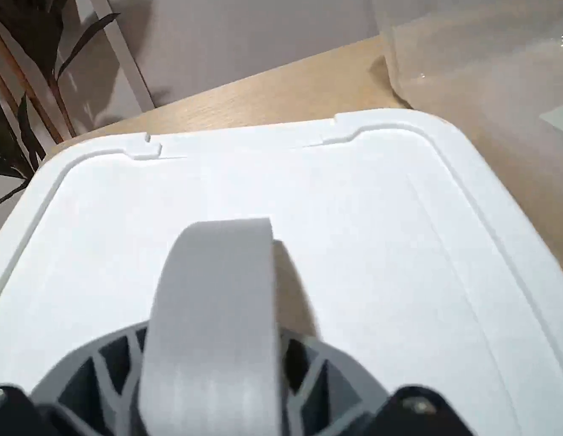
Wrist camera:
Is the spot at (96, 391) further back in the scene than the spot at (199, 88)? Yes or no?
no
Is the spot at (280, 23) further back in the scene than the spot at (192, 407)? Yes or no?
yes
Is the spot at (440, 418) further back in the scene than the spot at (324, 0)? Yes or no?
no
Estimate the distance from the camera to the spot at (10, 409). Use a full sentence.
The estimated depth of the spot at (10, 409) from the camera is 7 centimeters.
